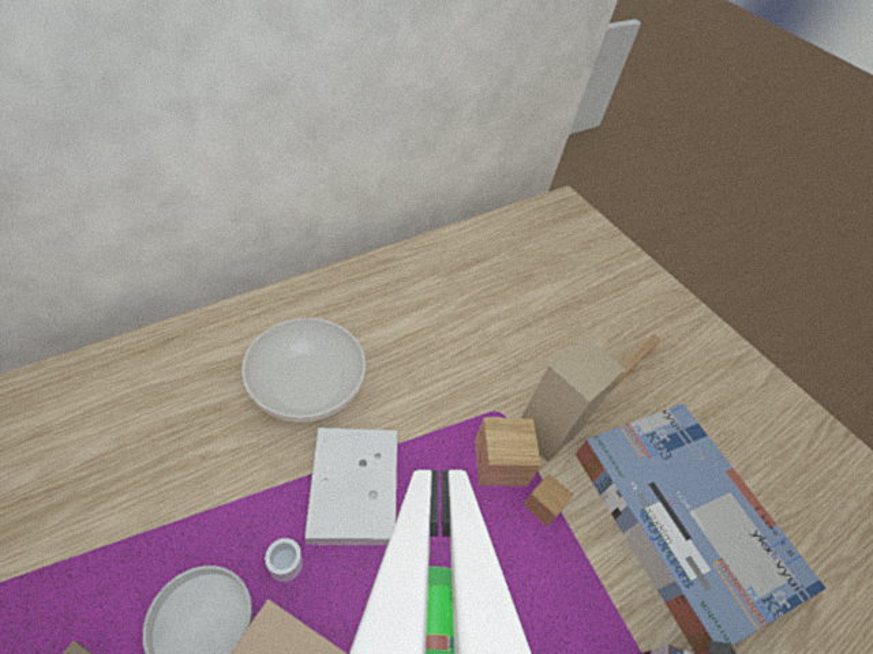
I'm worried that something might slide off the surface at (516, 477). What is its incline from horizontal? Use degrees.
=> 90
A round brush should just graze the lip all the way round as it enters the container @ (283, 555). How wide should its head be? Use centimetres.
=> 2.3
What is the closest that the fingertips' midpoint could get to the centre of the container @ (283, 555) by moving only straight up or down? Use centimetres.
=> 11.5
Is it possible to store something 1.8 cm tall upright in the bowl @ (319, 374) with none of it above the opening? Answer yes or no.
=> Yes.
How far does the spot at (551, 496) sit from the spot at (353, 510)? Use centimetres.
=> 20.0
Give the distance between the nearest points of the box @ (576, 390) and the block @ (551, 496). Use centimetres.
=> 2.8
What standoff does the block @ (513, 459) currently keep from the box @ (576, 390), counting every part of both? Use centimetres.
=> 0.5
